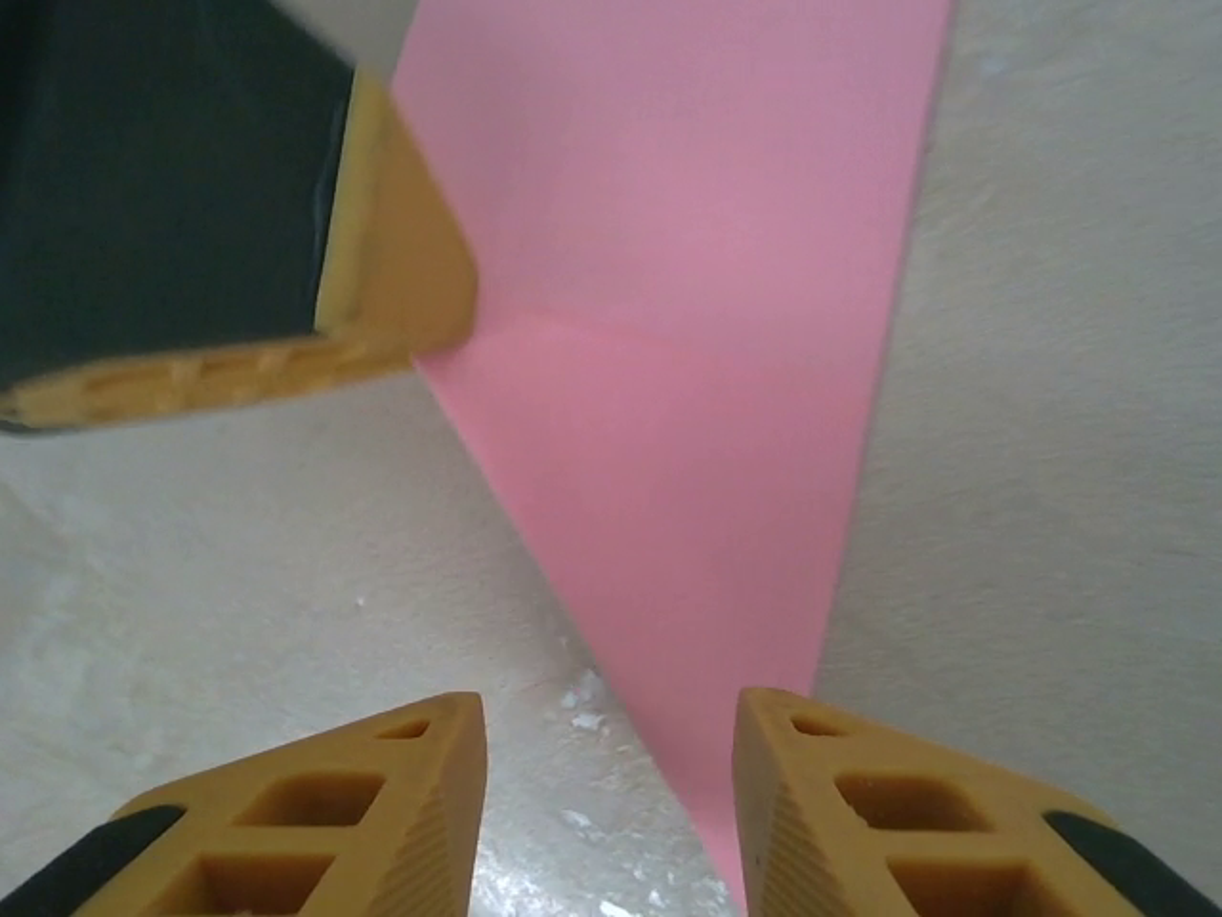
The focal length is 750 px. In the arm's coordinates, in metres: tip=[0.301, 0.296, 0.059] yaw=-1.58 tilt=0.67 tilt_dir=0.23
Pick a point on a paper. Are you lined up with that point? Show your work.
Paper: pixel (707, 344)
Going straight down, the gripper lands at: (661, 681)
Offset right in the picture ≈ 0.009 m
Offset up in the picture ≈ 0.064 m
Picture right, in the arm's axes = (cos(yaw), sin(yaw)) = (cos(-1.58), sin(-1.58)) = (-0.009, -1.000)
Picture up, in the arm's axes = (-sin(yaw), cos(yaw)) = (1.000, -0.009)
Move = offset right · picture right + offset up · picture up = 0.009 · (-0.009, -1.000) + 0.064 · (1.000, -0.009) = (0.064, -0.010) m
Goal = tip + move = (0.301, 0.296) + (0.064, -0.010) = (0.365, 0.286) m
Distance to move = √(0.064² + (-0.010)²) = 0.065 m
Lined up (within 0.02 m)? 0.065 ≥ 0.02, so no
